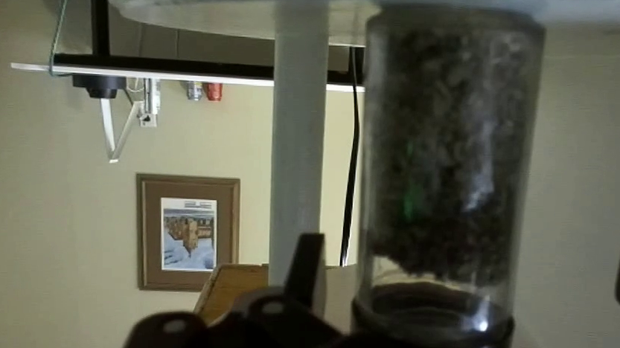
How far is the point at column 227, row 319 from the point at column 496, row 261? Report lengths in cm. No need to be exact.
8 cm

So how far away from us is the point at column 125, row 265 in this picture? Report lengths in cm. No need to be exact.
263 cm

I need to know which is nearer the camera, the point at column 496, row 261 or the point at column 56, row 155.
the point at column 496, row 261

Given the point at column 431, row 172 and the point at column 227, row 319, return the one closer to the camera.
the point at column 227, row 319

Estimate depth: the point at column 73, row 201. Report lengths in cm. No need to be exact.
256 cm

Any idea how far the point at column 56, row 155 is from the point at column 73, row 201? Report lengths in cm. No need to be exact.
21 cm

